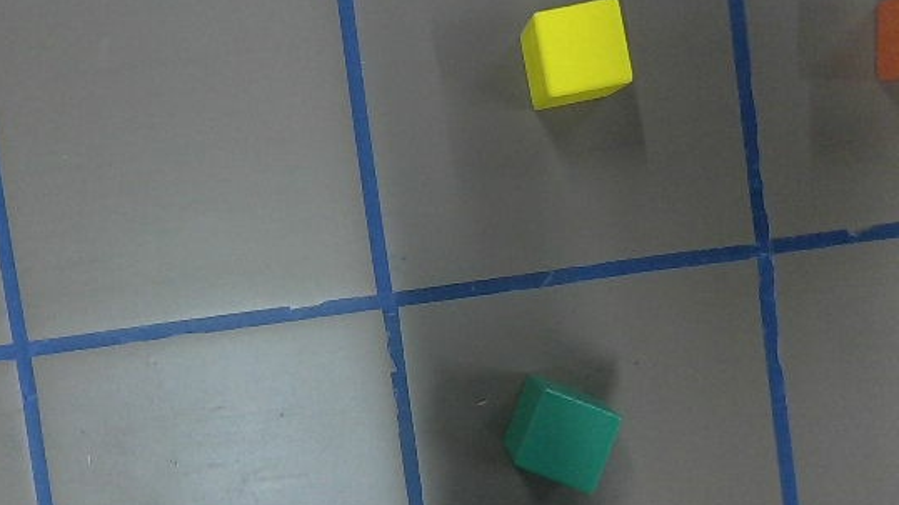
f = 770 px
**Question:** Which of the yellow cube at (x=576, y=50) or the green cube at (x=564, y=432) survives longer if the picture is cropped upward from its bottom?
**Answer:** The yellow cube.

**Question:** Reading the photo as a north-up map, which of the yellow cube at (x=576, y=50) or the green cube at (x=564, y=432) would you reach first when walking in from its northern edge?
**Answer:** The yellow cube.

